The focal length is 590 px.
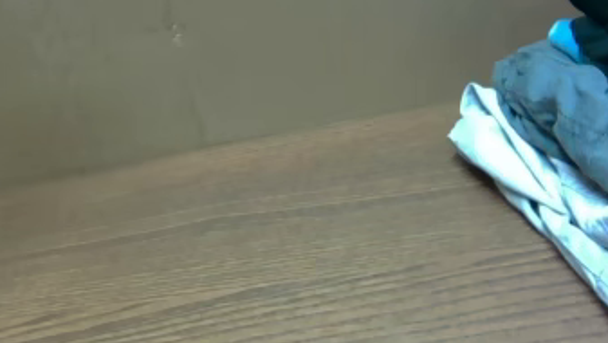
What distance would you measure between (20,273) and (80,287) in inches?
3.04

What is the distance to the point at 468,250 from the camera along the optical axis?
41.4 centimetres

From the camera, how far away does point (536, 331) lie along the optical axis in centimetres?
34.2

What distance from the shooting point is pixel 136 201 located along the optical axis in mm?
558

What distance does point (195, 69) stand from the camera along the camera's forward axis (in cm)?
59.3

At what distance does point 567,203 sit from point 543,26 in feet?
0.88

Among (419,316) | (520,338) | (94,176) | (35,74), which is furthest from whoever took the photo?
(94,176)

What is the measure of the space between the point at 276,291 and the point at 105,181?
0.976 feet

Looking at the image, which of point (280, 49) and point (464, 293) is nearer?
point (464, 293)

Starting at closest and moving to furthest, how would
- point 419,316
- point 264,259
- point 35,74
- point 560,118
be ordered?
point 419,316 < point 560,118 < point 264,259 < point 35,74

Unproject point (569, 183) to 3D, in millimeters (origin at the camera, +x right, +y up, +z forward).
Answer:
(162, -7, 401)

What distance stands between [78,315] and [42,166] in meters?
0.28

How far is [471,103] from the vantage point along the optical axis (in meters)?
0.51

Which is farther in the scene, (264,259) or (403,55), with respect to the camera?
(403,55)

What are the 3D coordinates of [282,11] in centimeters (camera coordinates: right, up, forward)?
(-2.3, 15.4, 57.1)

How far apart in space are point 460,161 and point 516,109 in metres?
0.07

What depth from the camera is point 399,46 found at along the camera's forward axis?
598 mm

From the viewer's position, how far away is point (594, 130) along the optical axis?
1.208ft

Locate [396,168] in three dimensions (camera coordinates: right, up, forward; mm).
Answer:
(76, 2, 528)

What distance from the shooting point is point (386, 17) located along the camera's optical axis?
1.913ft

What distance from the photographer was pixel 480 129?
477 millimetres

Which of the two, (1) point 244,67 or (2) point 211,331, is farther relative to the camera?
(1) point 244,67

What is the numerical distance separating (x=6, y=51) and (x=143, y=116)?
0.521 ft
